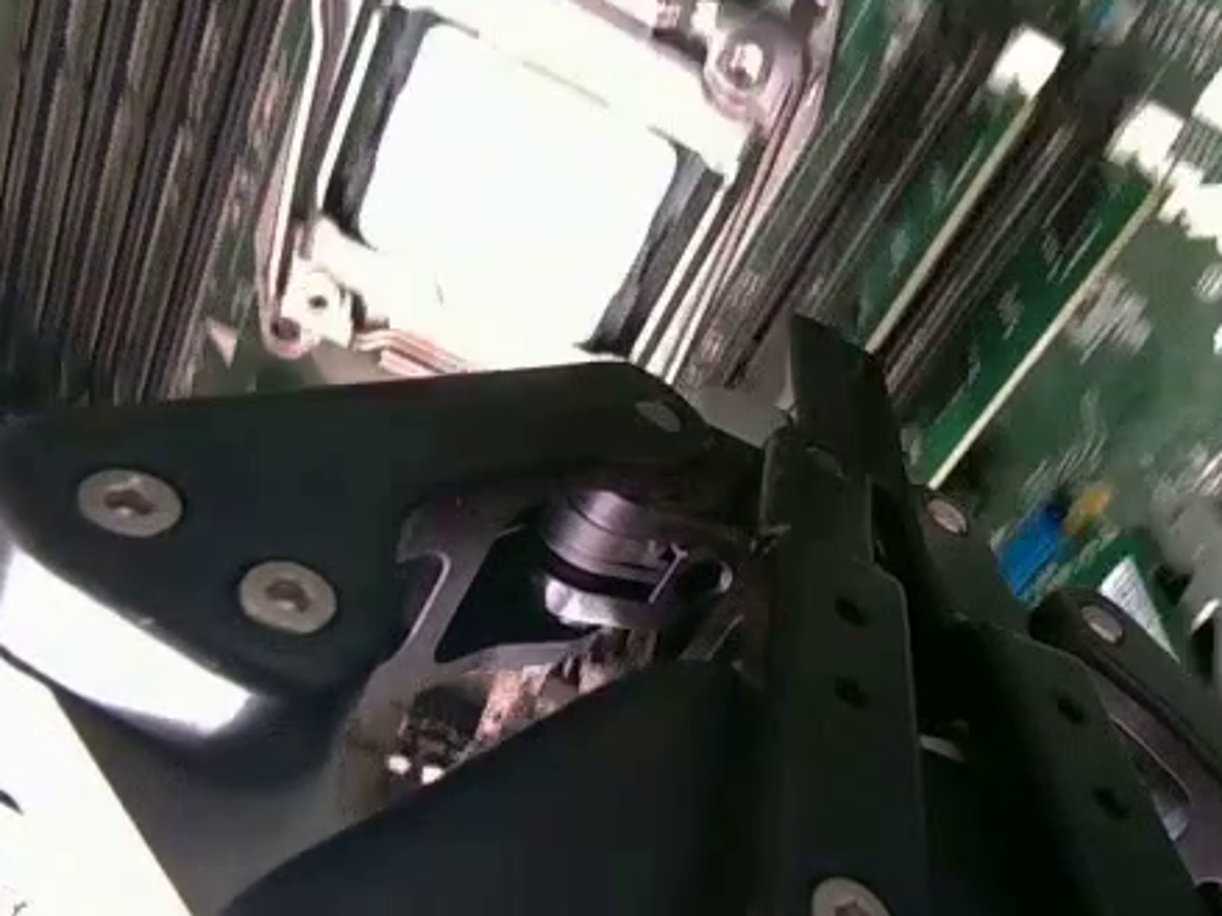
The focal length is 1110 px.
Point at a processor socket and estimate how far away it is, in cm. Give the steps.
Position in the image: (563, 129)
Edge pixels: (343, 79), (764, 216)
Apparent span = sqrt((764 - 343)**2 + (216 - 79)**2) = 443 px
Real span ~ 7.0 cm
Depth = focal length * real span / apparent span = 1110 * 7.0 / 443 = 17.5 cm
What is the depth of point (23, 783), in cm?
7.5
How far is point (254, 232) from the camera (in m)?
0.191
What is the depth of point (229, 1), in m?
0.170
